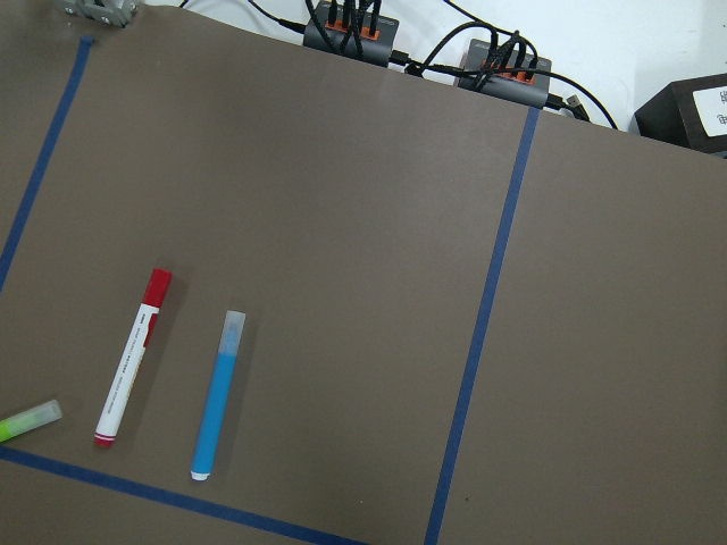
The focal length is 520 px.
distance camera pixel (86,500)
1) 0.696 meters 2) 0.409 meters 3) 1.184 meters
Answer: 2)
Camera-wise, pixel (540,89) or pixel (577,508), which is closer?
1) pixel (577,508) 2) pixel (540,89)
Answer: 1)
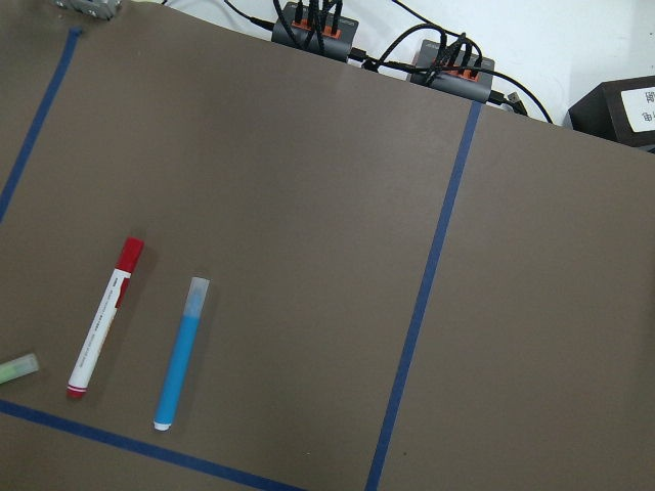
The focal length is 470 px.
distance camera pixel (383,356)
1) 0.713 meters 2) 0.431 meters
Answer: 2)
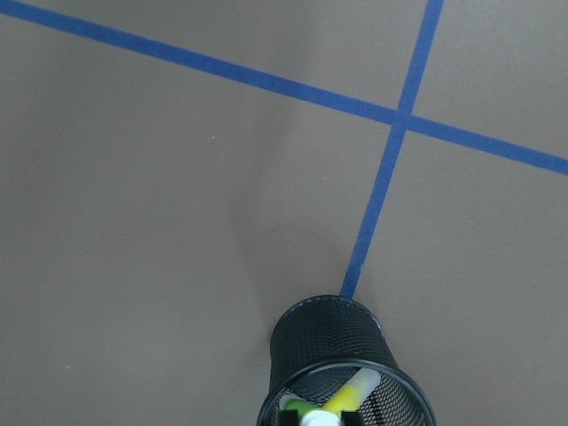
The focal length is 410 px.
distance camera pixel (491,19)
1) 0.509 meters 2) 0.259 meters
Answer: 2)
